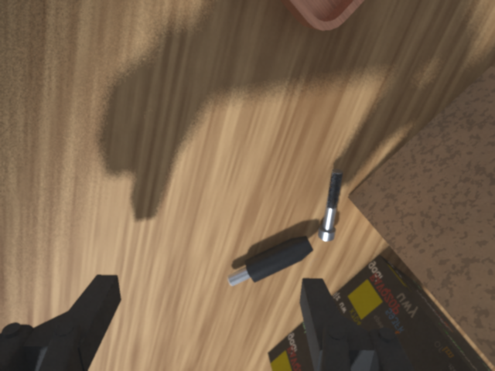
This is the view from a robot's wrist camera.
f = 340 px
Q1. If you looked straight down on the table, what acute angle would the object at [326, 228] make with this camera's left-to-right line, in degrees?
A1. 88 degrees

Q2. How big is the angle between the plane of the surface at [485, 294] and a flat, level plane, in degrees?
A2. 90 degrees

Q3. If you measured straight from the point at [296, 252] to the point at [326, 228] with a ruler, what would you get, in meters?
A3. 0.018 m

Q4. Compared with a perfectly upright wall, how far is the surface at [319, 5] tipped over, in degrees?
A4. 90 degrees

